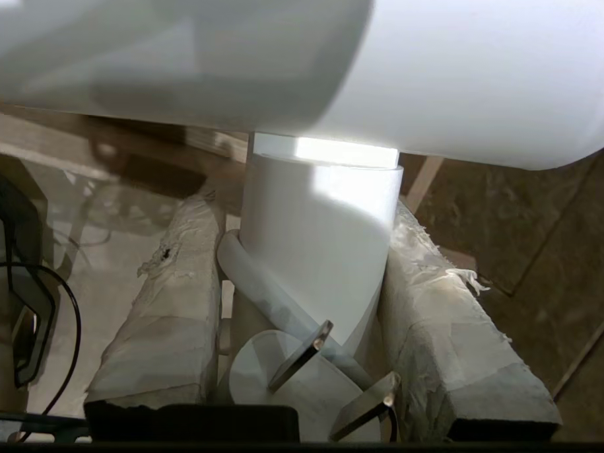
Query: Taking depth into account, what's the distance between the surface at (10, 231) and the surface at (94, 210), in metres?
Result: The distance is about 0.218 metres.
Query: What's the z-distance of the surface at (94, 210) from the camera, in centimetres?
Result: About 72.4 centimetres from the camera.
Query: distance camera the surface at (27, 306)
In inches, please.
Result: About 21.6 inches from the camera.
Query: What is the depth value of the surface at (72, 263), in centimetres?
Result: Approximately 74.5 centimetres.
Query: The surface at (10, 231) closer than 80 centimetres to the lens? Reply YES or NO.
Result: YES.
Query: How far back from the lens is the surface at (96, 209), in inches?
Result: The camera is 28.7 inches from the surface at (96, 209).
